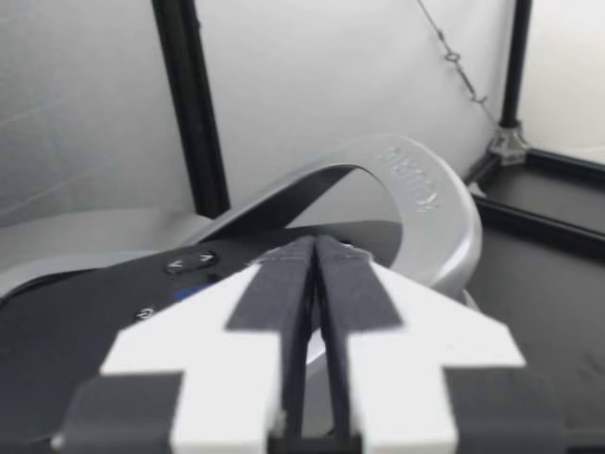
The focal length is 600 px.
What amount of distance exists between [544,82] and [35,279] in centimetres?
79.9

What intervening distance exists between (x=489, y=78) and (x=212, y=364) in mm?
817

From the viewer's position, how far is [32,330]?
0.707ft

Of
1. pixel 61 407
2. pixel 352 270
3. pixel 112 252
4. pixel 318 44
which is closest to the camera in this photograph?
pixel 352 270

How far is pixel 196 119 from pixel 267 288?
35.3cm

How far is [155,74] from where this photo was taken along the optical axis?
0.389 metres

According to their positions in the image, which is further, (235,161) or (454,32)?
(454,32)

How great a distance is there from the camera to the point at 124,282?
0.761 ft

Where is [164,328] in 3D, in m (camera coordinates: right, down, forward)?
(-0.018, 0.012, 0.071)

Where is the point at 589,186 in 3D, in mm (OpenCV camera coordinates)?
(369, -51, 831)

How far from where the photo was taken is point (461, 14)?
69.2 centimetres

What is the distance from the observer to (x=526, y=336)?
602mm

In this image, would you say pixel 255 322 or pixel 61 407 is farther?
pixel 61 407

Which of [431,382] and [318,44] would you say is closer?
[431,382]

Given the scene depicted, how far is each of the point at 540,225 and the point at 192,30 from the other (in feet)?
1.663

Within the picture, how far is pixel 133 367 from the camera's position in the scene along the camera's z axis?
6.1cm

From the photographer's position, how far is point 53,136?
0.343 m

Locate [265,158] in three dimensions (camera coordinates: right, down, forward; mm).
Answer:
(-46, -53, 491)

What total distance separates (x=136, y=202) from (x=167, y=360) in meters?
0.362

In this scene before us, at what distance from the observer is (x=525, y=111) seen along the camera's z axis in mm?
908

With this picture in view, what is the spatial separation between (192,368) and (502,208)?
2.428ft

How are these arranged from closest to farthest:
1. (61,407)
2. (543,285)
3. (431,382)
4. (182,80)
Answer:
1. (431,382)
2. (61,407)
3. (182,80)
4. (543,285)

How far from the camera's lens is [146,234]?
28.4cm
